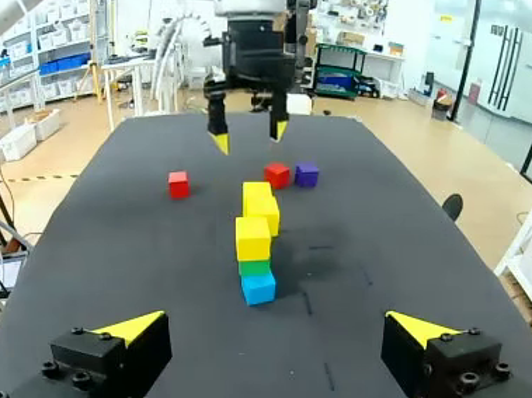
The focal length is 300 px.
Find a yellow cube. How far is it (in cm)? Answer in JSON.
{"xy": [251, 230], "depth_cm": 27.0}
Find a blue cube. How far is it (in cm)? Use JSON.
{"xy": [257, 286], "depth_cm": 29.2}
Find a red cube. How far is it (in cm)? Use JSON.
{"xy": [180, 187], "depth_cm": 44.1}
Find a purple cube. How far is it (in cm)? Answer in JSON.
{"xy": [308, 173], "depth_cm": 49.5}
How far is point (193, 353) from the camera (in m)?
0.25
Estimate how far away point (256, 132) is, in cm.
68.4
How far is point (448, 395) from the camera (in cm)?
5.4
